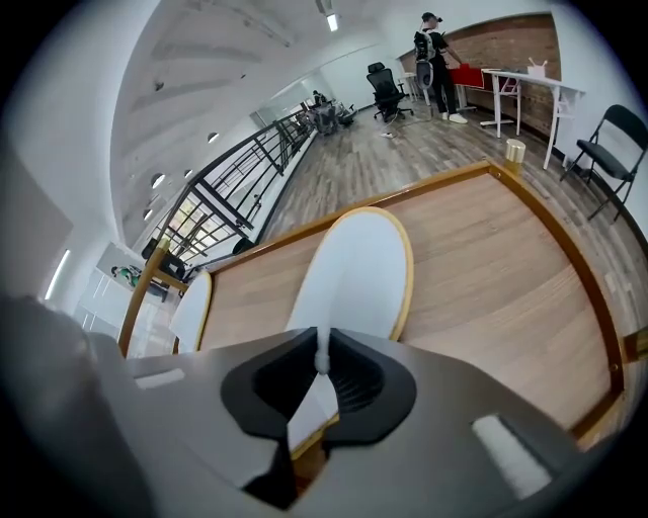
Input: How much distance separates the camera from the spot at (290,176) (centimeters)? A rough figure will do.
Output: Roughly 257 centimeters from the viewpoint.
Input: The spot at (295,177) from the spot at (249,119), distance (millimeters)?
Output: Just about 5790 millimeters.
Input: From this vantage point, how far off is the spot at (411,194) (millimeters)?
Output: The depth is 161 millimeters.
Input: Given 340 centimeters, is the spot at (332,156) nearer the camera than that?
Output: yes
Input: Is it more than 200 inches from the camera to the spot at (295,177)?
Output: no
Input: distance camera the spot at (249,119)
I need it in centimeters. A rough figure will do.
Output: 501 centimeters from the camera.
